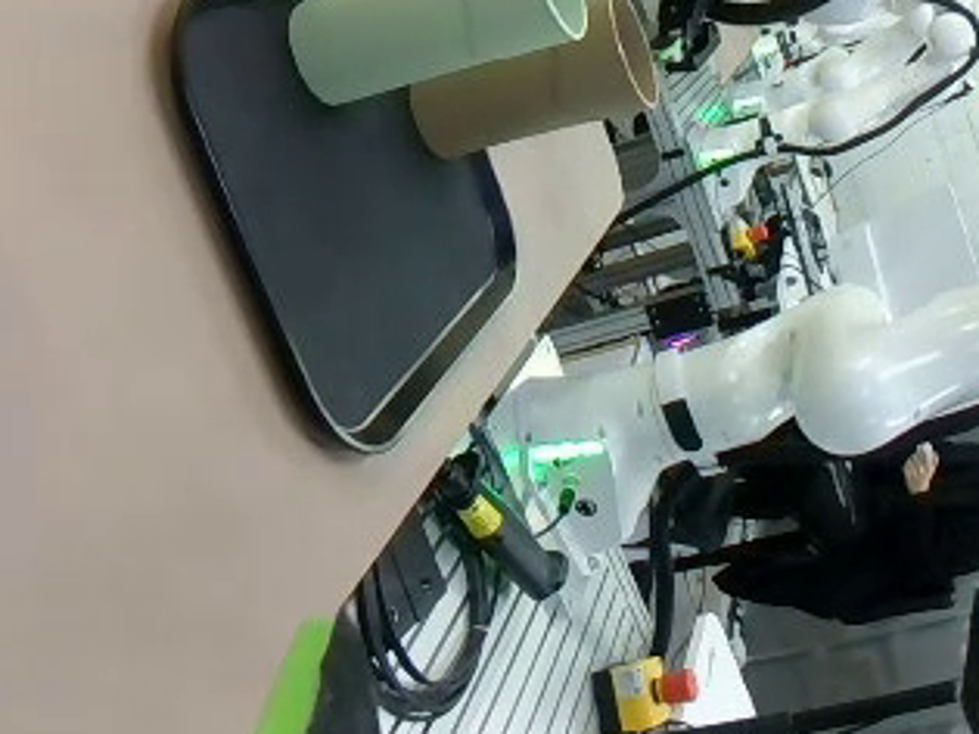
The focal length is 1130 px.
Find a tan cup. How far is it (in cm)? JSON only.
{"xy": [582, 82], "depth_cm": 72.0}
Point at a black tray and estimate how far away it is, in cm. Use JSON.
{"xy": [374, 247], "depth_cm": 66.4}
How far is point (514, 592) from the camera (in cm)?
101.3
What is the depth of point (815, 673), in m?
3.936
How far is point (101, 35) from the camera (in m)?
0.467
